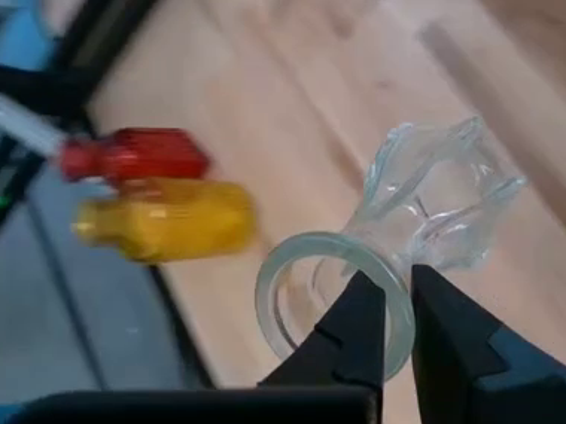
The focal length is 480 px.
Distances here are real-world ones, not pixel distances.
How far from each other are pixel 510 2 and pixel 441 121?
0.084 meters

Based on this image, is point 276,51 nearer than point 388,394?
No

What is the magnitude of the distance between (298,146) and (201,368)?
0.224 metres

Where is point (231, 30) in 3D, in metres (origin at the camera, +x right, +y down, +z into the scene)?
(-0.043, -0.158, 0.427)

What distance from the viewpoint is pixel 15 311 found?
8.041ft

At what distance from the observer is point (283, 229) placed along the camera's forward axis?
395 millimetres

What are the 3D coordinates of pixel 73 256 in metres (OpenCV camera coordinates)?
(-0.858, 0.186, 2.149)

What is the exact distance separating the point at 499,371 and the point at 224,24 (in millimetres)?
424

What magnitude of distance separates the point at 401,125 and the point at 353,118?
0.040 m

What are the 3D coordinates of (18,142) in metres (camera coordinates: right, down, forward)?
(-0.313, -0.084, 0.625)

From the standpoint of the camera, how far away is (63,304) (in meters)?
2.200

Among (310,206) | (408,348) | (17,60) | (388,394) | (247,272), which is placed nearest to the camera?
(408,348)

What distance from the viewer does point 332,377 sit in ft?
0.198

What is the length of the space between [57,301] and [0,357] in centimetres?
59.8

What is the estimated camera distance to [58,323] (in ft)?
7.302

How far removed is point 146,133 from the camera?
0.423 m

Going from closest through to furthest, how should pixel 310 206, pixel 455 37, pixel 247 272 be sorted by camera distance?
pixel 455 37
pixel 310 206
pixel 247 272

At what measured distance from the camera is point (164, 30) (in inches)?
18.94

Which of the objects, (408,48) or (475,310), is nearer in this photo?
(475,310)

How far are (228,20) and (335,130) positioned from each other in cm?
15.2

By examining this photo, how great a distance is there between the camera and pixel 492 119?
29.0 cm

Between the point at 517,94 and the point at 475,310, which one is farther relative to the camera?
the point at 517,94

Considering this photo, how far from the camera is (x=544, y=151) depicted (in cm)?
27.1
